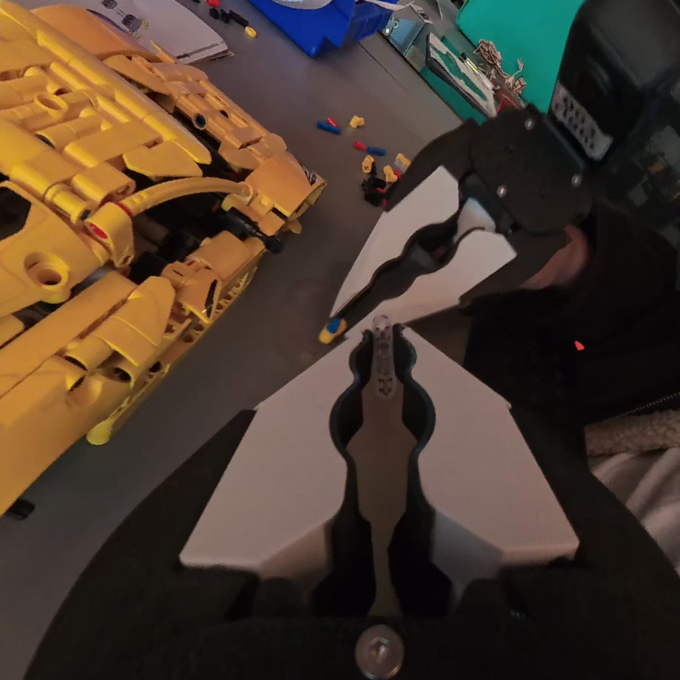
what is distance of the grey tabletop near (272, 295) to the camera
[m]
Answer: 0.227
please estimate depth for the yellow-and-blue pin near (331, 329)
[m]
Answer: 0.217
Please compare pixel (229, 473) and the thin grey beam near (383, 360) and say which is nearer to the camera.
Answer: pixel (229, 473)
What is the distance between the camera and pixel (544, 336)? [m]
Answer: 0.325
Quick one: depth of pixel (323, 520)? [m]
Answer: 0.068
